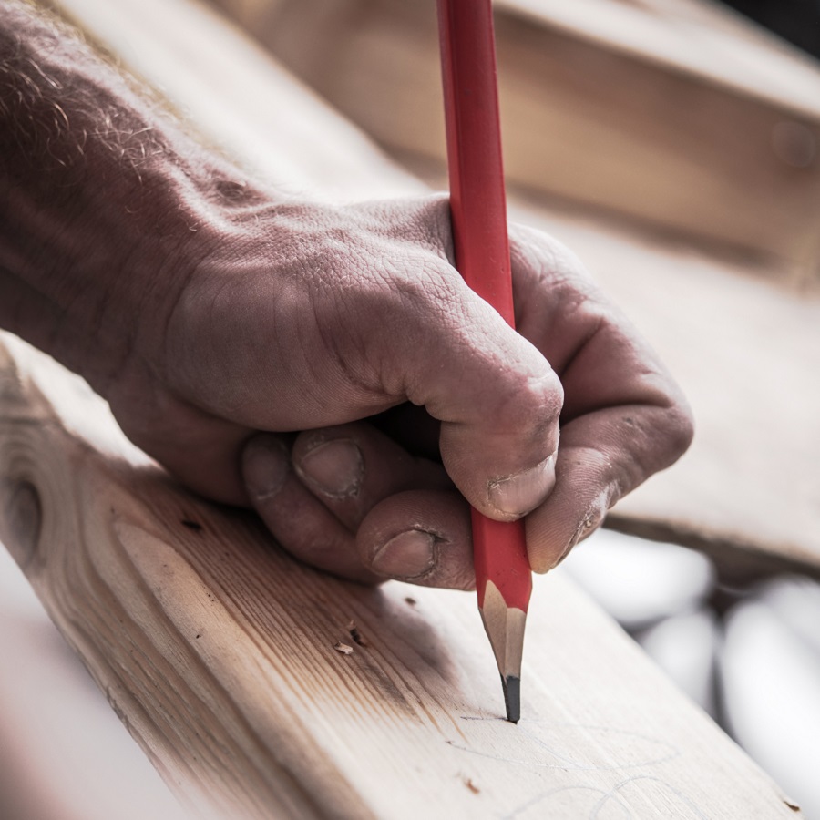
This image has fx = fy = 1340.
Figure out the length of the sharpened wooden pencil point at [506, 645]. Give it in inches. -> around 1.1 inches
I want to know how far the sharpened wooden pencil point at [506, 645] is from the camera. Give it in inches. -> around 10.3 inches
